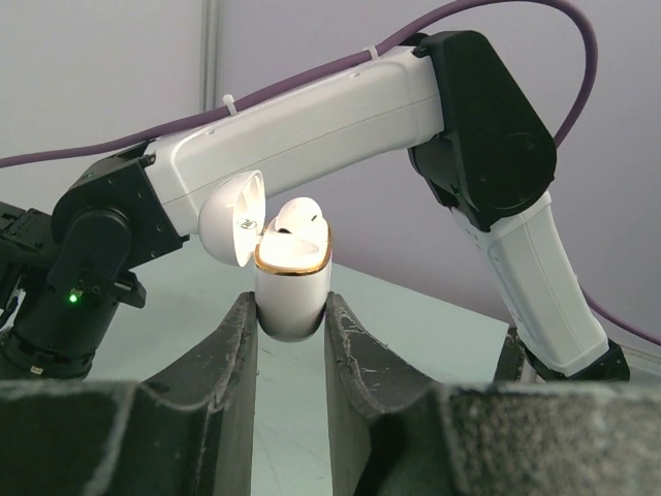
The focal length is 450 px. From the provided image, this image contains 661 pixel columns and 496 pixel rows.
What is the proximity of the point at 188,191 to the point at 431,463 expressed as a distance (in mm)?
234

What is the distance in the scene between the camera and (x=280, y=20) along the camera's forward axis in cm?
83.8

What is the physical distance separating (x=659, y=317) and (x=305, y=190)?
0.630 meters

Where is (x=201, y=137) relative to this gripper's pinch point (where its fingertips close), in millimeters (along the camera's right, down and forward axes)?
(-63, -82, 105)

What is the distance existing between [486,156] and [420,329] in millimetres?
445

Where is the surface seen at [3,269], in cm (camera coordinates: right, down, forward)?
(-19.7, 1.3, 25.3)

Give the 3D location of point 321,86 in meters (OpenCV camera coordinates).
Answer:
(-0.006, -0.094, 0.259)

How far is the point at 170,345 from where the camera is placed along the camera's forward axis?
0.551 meters

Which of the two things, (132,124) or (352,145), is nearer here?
(352,145)

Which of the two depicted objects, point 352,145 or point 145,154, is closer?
point 145,154

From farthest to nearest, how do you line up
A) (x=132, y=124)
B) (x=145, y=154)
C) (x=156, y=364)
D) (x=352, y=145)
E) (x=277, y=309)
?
(x=132, y=124), (x=156, y=364), (x=352, y=145), (x=145, y=154), (x=277, y=309)

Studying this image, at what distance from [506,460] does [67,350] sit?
30.8 cm

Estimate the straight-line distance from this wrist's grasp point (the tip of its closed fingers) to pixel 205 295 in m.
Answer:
0.562

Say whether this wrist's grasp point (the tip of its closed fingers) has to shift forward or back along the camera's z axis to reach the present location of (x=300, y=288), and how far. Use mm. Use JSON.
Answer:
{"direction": "back", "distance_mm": 24}

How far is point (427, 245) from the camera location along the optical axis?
2.721ft

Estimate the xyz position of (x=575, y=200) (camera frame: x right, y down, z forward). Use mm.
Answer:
(375, -72, 703)

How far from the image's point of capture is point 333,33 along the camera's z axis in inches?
31.50

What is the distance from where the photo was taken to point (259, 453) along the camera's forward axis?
1.401 feet

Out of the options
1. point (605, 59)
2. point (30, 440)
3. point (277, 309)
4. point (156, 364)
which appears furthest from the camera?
point (605, 59)

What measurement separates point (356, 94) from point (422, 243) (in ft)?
1.966

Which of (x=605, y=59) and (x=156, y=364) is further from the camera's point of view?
(x=605, y=59)

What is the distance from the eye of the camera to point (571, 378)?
405mm

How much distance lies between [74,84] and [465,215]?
66.8 cm

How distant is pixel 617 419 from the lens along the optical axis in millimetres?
34

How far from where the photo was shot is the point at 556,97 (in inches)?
26.53

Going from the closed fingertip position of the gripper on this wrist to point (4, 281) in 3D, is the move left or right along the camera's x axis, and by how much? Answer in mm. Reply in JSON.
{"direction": "left", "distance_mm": 188}

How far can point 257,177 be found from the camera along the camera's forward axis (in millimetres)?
134
